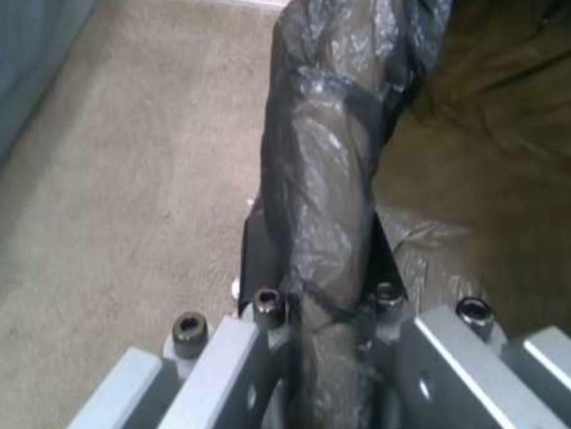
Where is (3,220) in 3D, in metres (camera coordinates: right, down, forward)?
(-0.404, 0.007, 0.568)

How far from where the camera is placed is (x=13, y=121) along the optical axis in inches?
24.55

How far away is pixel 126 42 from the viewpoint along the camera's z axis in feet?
2.558

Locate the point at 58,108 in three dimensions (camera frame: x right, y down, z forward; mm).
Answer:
(-388, -135, 676)

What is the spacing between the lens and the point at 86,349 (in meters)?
0.505

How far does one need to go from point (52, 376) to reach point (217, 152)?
0.345 m

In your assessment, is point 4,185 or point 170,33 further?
point 170,33

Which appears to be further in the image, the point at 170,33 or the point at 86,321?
the point at 170,33

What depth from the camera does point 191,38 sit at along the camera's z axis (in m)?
0.805

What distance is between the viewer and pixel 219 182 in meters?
0.659

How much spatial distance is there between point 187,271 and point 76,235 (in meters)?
0.166

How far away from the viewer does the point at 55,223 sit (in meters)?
0.576

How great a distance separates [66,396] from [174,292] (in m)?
0.156

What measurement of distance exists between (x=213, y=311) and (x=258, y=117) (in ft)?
0.968

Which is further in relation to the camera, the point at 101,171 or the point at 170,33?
the point at 170,33

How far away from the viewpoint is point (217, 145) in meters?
0.693

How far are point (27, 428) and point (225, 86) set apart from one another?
50.1cm

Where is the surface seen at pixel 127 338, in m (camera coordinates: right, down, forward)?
(-0.201, 0.119, 0.519)

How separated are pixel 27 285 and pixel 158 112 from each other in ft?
0.960

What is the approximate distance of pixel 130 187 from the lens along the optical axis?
62.7 cm

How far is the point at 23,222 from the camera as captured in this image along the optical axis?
1.866 ft
